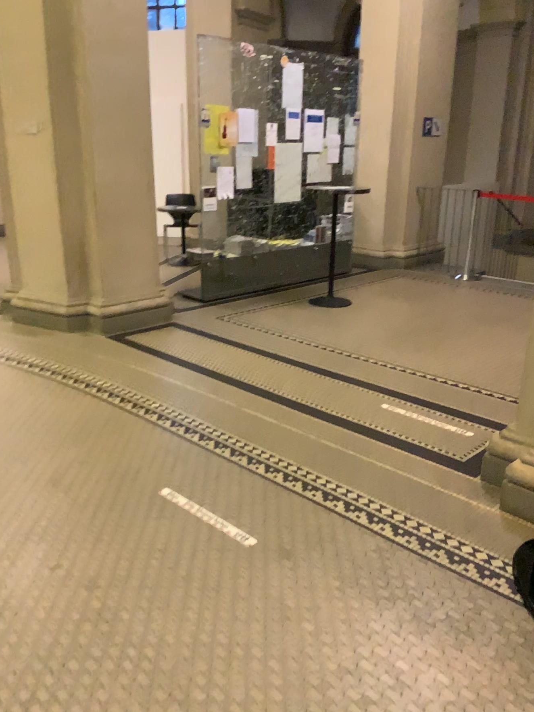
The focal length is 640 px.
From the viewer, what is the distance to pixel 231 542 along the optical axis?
2.54 meters

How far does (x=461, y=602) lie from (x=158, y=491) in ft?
4.52

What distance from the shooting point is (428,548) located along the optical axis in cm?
251

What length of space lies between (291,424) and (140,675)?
1.91m

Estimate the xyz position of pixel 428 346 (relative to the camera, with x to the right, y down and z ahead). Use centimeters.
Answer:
(125, -8, 499)

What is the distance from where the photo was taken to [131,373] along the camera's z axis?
4370 mm

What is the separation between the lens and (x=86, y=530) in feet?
8.52

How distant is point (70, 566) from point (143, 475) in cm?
73

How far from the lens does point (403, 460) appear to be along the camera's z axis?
3215 mm

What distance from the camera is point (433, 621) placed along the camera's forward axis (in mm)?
2128

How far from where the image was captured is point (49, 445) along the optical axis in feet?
10.9

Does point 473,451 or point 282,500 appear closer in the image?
point 282,500

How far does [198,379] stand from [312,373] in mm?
790

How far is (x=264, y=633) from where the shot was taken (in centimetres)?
207

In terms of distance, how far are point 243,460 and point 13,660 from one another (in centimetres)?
149

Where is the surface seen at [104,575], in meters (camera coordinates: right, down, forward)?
(-0.59, 0.79, 2.32)

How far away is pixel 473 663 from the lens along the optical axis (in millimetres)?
1960

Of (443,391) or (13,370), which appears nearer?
(443,391)

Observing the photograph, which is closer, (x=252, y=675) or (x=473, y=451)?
(x=252, y=675)

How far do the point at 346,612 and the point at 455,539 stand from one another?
64 cm

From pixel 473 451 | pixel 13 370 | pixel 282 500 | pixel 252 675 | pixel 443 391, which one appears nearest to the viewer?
pixel 252 675

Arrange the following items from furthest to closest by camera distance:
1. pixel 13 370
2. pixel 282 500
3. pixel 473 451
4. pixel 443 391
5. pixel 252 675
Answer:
1. pixel 13 370
2. pixel 443 391
3. pixel 473 451
4. pixel 282 500
5. pixel 252 675

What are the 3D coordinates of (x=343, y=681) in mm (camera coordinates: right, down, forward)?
(224, 956, 1887)
